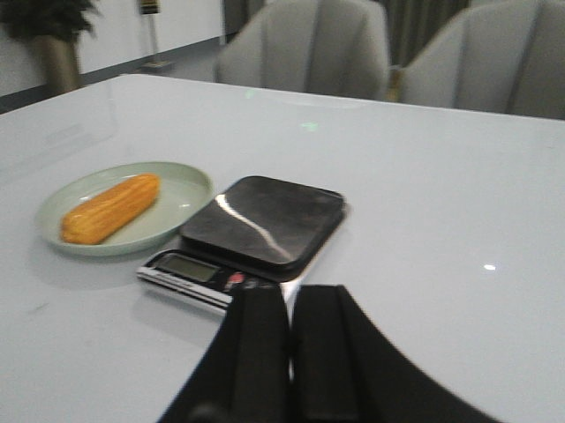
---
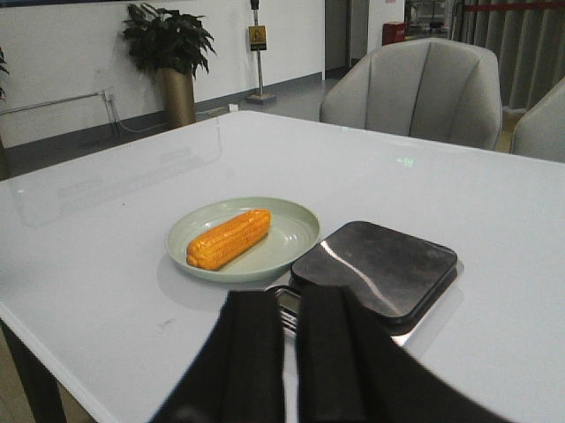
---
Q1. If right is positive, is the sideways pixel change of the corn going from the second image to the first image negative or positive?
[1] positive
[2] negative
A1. 2

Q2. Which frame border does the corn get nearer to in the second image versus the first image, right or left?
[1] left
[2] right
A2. 2

